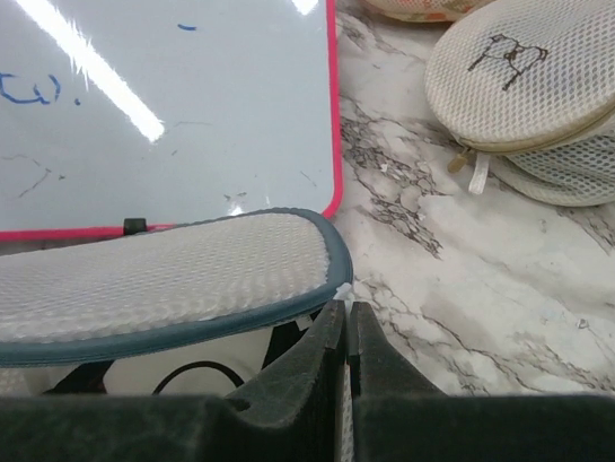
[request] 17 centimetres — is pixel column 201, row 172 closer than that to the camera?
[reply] No.
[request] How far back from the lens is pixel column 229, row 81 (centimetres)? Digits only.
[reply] 34.5
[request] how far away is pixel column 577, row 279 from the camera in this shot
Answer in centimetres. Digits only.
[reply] 30.9
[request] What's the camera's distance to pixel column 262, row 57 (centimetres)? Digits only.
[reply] 34.6
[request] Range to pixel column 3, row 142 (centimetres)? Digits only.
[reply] 34.9
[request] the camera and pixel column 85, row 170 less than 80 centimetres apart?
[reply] Yes.
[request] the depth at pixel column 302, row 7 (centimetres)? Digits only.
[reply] 34.8
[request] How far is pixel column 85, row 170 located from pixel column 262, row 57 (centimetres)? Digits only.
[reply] 14.0
